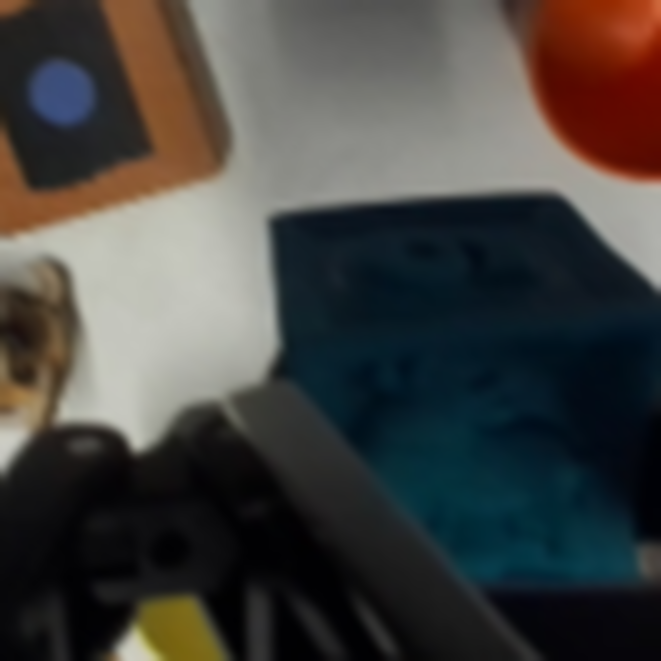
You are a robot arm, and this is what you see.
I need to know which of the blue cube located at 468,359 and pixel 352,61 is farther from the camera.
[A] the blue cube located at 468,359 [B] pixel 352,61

B

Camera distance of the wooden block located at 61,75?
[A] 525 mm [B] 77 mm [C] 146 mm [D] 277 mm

D

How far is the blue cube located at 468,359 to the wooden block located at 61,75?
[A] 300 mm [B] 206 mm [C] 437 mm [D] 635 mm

B

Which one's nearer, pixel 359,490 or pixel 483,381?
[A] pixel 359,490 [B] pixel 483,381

A

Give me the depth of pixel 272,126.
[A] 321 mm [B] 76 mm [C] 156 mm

A

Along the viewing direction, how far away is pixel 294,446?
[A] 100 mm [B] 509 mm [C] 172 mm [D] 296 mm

A

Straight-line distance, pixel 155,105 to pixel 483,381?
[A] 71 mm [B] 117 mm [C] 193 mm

C

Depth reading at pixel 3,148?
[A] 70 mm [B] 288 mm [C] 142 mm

B

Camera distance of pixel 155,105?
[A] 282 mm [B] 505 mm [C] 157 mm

A

